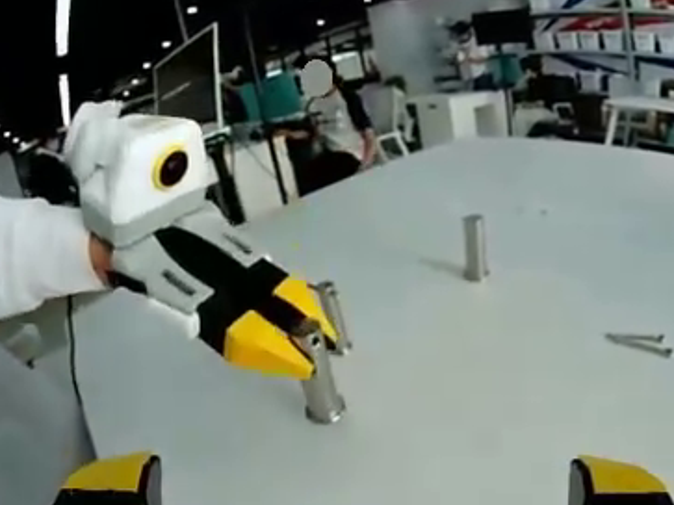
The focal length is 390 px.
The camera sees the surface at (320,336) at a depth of 21.1 centimeters.
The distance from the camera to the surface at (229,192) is 102.6 centimeters.
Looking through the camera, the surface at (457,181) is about 72.0 centimeters away.
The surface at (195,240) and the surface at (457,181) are 58.8 centimeters apart.
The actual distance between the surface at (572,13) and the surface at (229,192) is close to 514.9 centimeters.
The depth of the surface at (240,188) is 231.6 centimeters.
